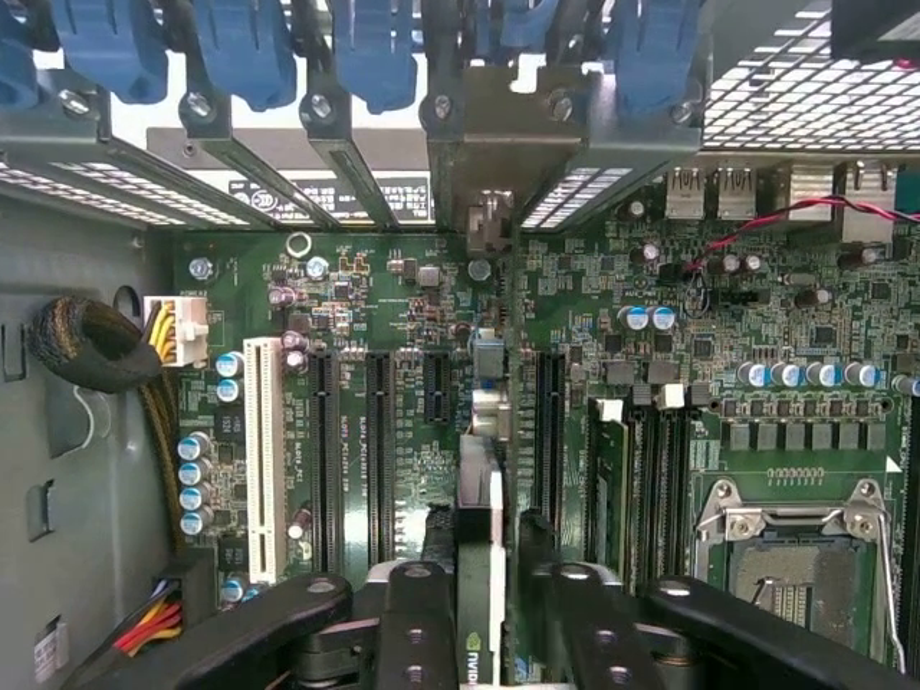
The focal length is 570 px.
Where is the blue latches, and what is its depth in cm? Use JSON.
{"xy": [237, 52], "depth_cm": 8.0}
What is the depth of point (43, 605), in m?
0.150
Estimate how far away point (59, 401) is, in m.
0.155
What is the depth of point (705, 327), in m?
0.208
